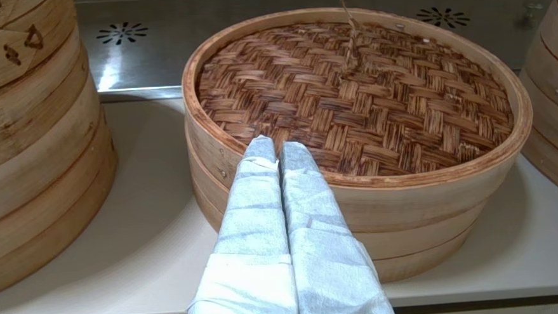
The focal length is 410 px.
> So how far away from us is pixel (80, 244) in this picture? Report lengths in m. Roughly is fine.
approximately 0.33 meters
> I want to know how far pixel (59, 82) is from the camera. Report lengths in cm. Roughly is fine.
approximately 28 centimeters
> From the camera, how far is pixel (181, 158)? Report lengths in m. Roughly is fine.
approximately 0.41 meters
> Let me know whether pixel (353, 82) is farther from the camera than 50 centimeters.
no
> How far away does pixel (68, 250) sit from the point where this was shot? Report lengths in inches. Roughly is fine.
approximately 13 inches
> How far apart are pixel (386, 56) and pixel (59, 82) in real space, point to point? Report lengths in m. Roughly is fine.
approximately 0.26 meters
